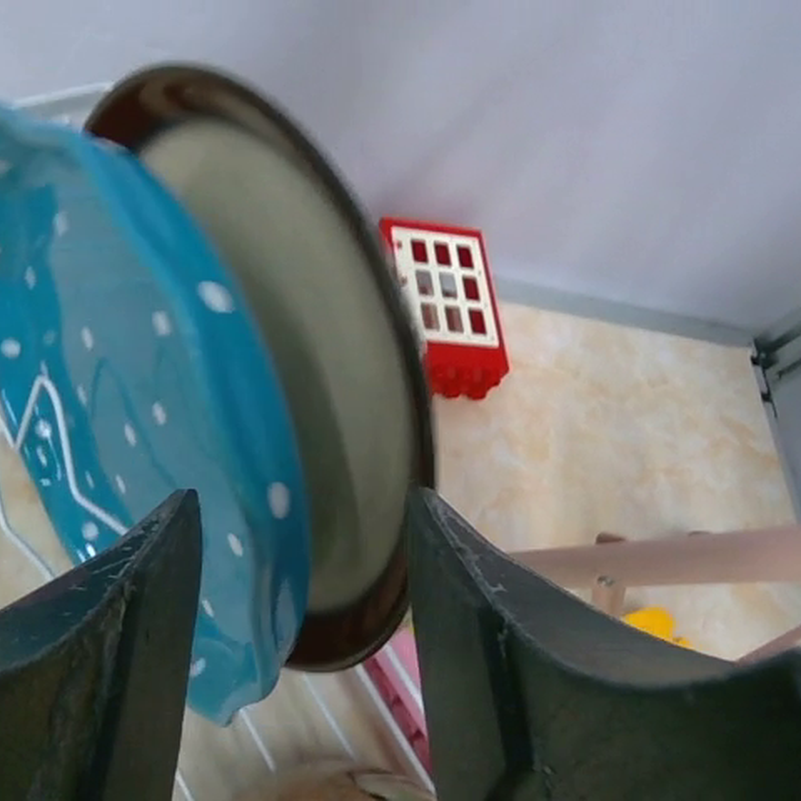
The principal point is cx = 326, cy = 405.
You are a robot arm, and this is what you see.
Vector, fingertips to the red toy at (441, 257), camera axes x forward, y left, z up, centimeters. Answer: [26.4, -7.0, 10.5]
